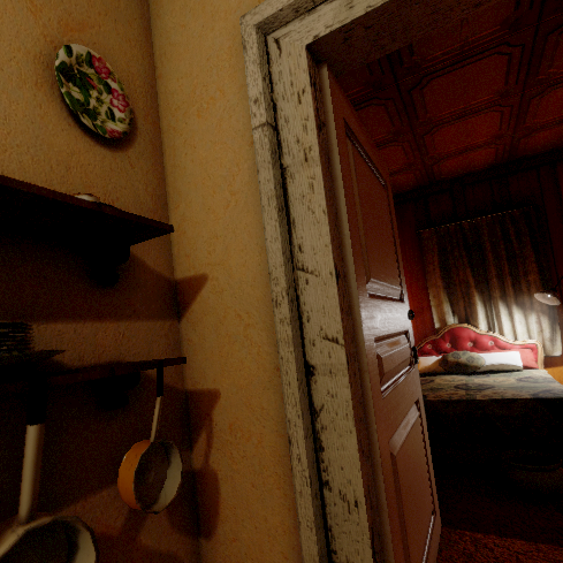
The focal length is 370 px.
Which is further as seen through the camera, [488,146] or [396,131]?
[488,146]

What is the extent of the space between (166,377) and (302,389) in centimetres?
52

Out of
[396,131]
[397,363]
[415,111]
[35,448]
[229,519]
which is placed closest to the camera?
[35,448]

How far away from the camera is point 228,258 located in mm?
1357

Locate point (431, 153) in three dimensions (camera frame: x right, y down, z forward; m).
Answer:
(1.58, -1.35, 4.19)

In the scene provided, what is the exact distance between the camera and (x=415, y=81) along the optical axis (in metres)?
2.91

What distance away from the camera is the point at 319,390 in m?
1.16

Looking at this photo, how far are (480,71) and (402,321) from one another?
215cm

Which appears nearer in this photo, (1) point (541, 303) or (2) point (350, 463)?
(2) point (350, 463)

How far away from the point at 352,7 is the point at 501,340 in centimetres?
430

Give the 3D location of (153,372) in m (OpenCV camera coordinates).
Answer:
(-0.46, 0.33, 1.28)

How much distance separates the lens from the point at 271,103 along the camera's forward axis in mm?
1314

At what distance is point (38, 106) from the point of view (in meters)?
1.07

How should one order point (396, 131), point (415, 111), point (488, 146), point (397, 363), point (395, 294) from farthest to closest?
point (488, 146), point (396, 131), point (415, 111), point (395, 294), point (397, 363)

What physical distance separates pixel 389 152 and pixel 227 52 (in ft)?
9.61

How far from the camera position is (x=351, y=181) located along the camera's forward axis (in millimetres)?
1428

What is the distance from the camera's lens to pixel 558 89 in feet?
10.9

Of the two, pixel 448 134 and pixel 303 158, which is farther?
pixel 448 134

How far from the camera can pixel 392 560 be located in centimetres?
113

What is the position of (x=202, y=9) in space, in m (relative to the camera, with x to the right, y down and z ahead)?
(-0.32, -1.06, 1.50)

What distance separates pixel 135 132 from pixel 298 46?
0.67 meters

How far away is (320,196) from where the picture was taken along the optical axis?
1212mm

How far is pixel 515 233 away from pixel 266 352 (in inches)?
173
